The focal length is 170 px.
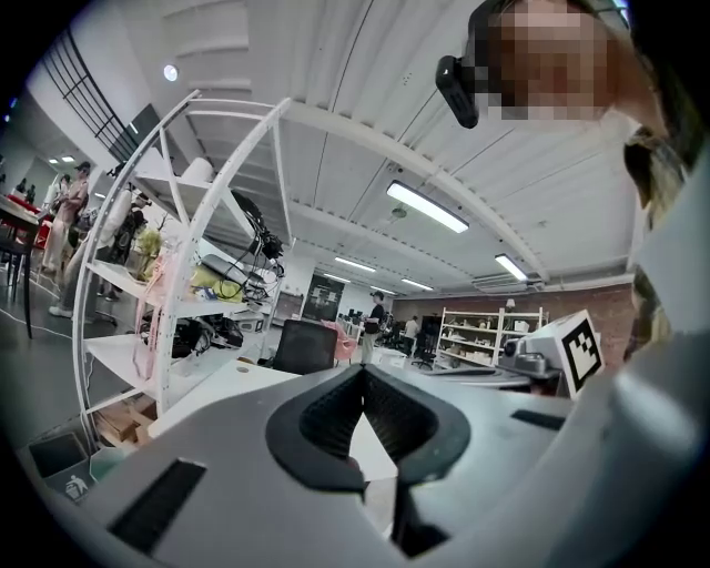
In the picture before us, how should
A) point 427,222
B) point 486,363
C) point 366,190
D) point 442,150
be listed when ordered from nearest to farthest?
point 442,150
point 366,190
point 427,222
point 486,363

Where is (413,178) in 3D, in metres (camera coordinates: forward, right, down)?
(1.858, 0.685, -1.331)

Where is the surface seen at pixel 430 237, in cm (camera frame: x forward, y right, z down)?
(314.6, 144.4, -91.0)

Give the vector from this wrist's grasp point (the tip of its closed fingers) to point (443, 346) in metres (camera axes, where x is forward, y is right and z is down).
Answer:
(4.688, 2.660, 1.965)

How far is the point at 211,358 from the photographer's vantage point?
76.6 cm

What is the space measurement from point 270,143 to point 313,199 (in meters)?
2.337

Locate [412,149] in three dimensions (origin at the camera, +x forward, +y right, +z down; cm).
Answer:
(148.0, 57.4, -145.1)

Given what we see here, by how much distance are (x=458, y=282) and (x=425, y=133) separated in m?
4.297

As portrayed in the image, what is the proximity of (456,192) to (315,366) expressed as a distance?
232.0cm

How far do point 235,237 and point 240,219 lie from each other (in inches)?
20.09

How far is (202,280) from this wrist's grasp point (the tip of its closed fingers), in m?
0.986

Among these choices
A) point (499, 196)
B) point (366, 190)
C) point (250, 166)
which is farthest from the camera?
point (366, 190)

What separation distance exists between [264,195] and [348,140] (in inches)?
46.03

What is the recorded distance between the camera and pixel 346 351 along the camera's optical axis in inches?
125.25

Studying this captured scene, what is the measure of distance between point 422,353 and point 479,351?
1791 millimetres

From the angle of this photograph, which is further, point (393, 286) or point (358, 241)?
point (393, 286)

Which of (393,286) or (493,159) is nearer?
(493,159)

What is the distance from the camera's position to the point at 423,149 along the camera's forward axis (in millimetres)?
1443

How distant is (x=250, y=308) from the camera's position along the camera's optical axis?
1.093 metres

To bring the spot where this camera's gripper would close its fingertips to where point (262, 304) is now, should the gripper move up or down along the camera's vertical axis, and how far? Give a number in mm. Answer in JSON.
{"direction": "down", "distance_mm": 111}

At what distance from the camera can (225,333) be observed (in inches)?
44.93

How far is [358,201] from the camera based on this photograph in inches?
103.13

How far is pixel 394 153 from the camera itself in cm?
140.0

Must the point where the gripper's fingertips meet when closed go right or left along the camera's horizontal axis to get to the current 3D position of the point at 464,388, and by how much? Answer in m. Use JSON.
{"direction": "right", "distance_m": 0.039}

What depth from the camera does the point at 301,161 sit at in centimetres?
194.6

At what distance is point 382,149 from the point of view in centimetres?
138.4

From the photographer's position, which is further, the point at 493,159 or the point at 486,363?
the point at 486,363
